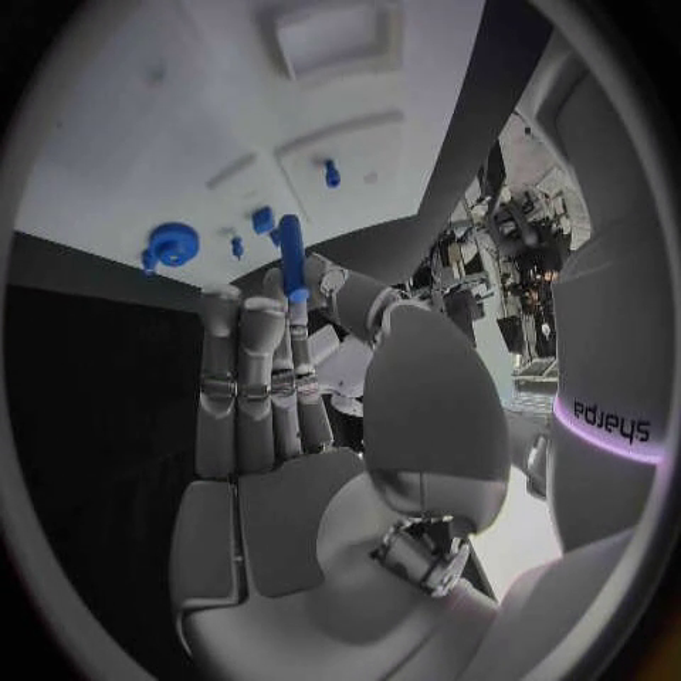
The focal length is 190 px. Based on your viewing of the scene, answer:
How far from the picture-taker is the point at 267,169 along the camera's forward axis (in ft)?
0.450

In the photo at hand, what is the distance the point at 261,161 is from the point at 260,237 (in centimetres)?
11.0

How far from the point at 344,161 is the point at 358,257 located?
23.9 cm

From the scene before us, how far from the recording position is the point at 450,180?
19.2cm

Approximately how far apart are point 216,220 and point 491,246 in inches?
126.20

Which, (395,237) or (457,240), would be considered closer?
(395,237)

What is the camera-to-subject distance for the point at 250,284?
0.365 meters

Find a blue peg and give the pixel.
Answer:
(292,256)

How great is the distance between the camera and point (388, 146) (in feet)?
0.454

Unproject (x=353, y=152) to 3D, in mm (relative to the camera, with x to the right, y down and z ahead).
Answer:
(17, -134, 139)

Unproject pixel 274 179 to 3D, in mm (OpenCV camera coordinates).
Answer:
(-57, -120, 150)

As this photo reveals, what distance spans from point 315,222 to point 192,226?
0.499ft

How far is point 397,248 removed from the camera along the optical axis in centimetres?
38.1

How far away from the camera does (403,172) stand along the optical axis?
17.4 centimetres

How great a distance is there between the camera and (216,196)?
0.141 m

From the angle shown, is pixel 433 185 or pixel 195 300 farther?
pixel 195 300

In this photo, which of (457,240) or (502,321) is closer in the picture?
(457,240)

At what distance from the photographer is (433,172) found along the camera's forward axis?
17.9cm
